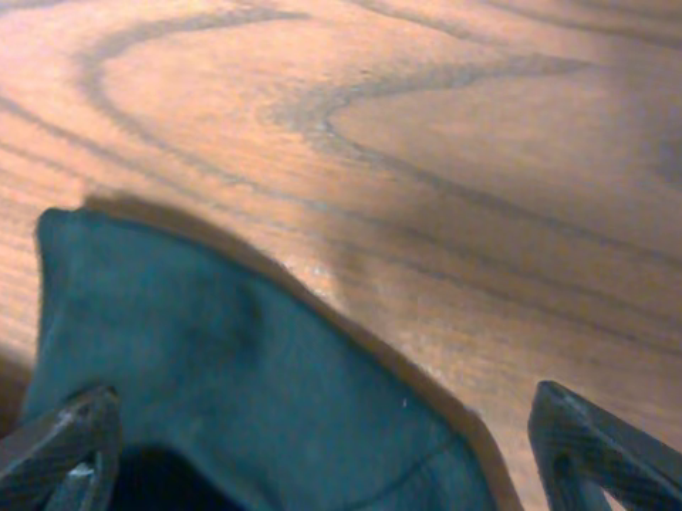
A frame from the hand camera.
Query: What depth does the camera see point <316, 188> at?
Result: It's 17.8 cm away.
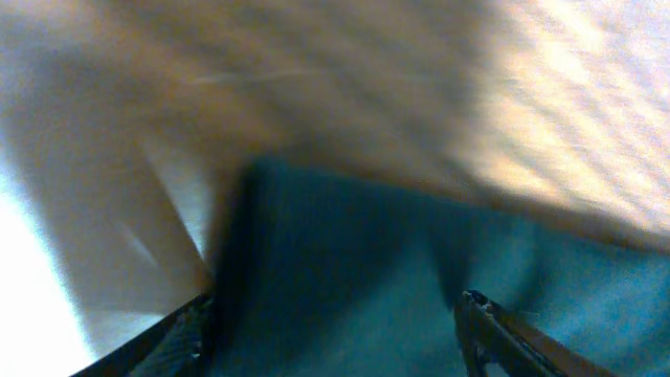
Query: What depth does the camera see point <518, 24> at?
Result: It's 10.0 cm away.
